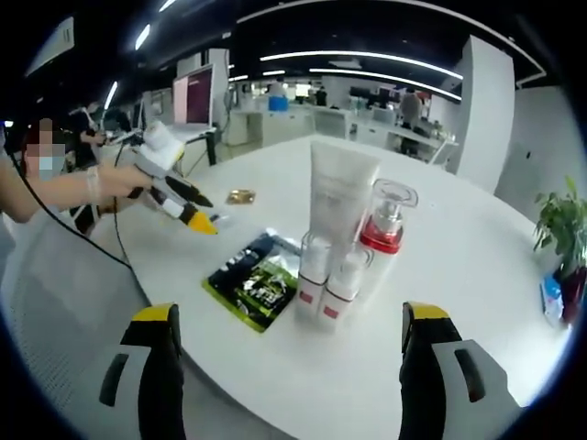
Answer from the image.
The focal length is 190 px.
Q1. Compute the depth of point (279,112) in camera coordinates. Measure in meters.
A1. Approximately 2.67 m

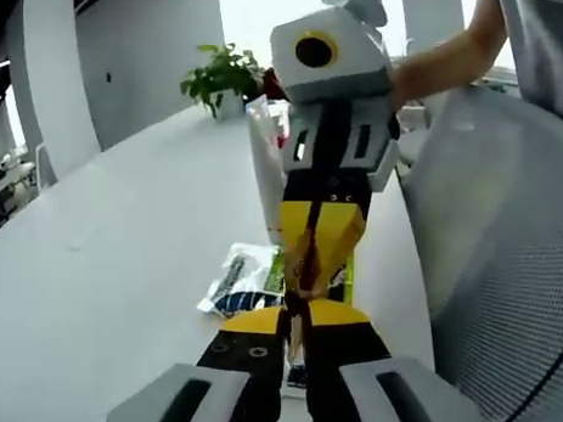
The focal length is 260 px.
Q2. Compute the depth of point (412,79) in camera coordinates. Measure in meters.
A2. Approximately 0.24 m

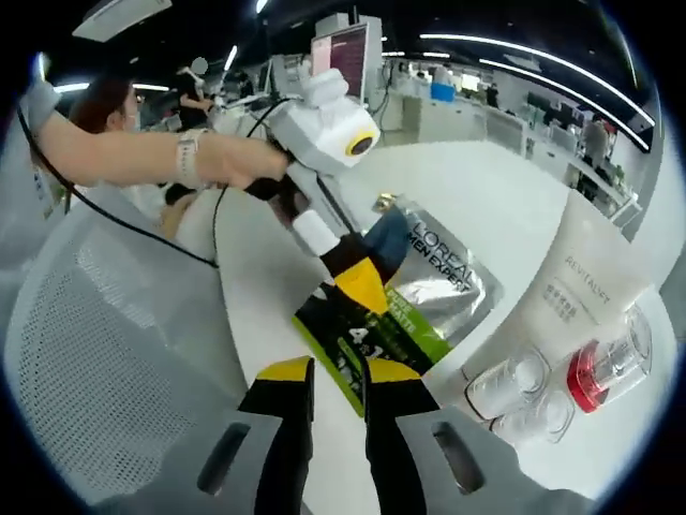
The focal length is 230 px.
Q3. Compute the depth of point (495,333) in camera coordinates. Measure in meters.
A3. Approximately 0.12 m

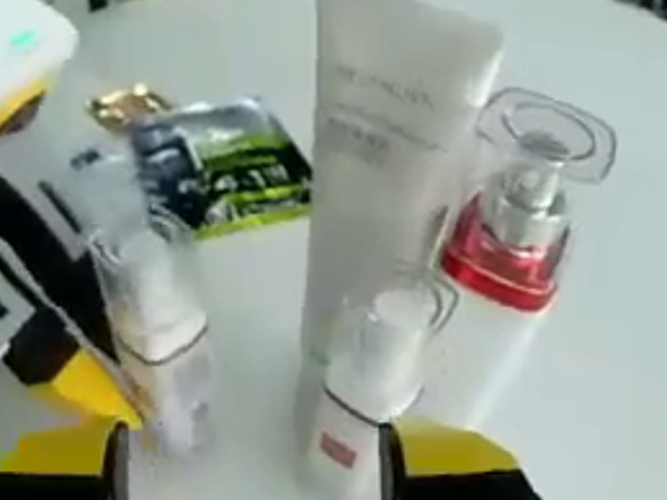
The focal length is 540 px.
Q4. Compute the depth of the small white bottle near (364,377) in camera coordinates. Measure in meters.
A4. Approximately 0.16 m

